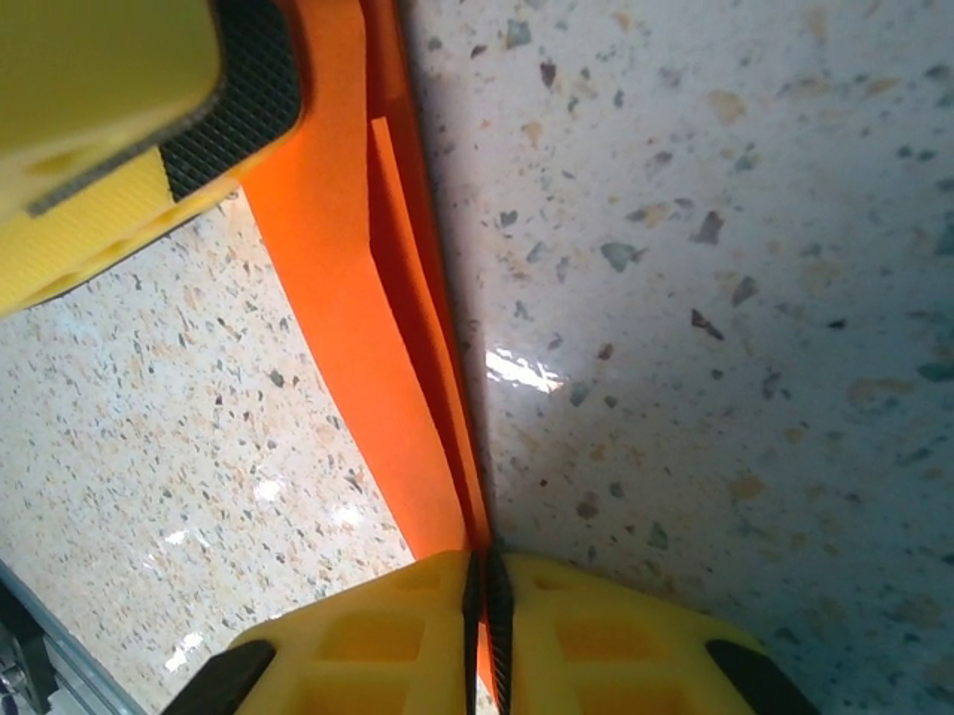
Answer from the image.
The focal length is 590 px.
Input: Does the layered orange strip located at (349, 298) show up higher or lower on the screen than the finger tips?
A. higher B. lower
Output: A
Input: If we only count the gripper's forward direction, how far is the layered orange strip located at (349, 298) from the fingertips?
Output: 1.6 cm
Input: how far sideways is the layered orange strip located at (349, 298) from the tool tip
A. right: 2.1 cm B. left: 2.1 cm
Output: B
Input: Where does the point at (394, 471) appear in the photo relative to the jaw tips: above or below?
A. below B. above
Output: B
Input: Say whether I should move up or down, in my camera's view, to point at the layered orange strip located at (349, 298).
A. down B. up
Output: B
